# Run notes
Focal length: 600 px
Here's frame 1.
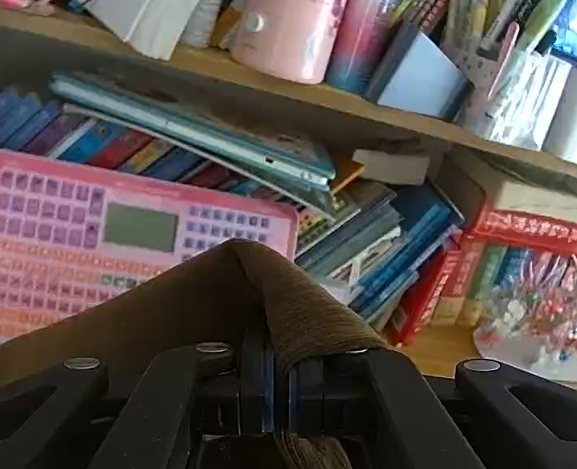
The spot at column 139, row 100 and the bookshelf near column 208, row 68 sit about 89 millimeters from each other.
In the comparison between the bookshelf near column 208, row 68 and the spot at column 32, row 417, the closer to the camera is the spot at column 32, row 417.
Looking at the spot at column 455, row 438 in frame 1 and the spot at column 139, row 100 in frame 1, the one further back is the spot at column 139, row 100 in frame 1.
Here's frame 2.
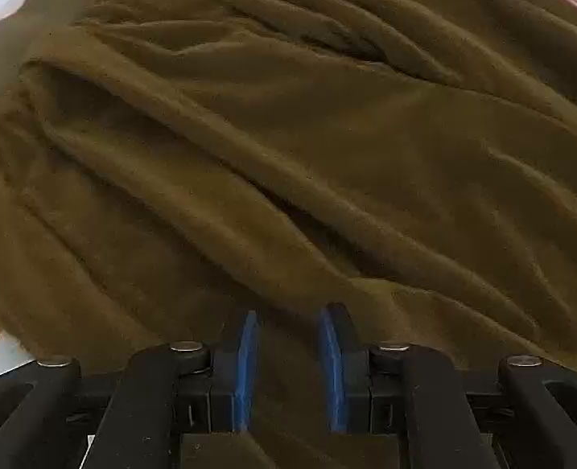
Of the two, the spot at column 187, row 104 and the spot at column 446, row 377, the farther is the spot at column 187, row 104.
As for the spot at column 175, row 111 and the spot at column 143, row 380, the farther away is the spot at column 175, row 111.
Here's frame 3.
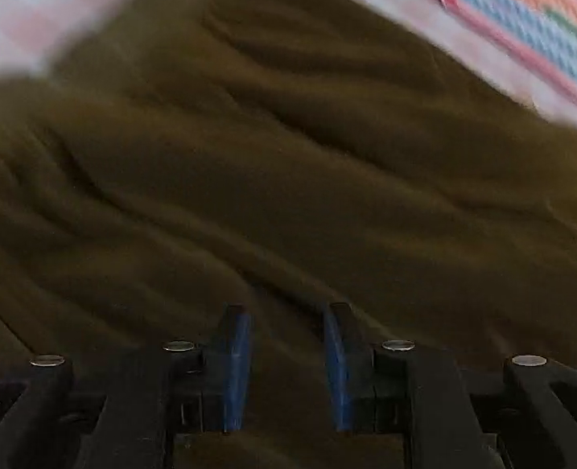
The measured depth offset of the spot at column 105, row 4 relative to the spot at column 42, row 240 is 111 millimeters.
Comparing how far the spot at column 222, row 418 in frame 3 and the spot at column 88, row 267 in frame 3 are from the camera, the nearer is the spot at column 222, row 418 in frame 3.
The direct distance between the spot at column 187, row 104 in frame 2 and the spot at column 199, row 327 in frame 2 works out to 84 millimeters.
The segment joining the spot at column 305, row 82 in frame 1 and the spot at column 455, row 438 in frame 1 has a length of 456 millimeters.
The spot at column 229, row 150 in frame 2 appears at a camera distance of 209 millimeters.
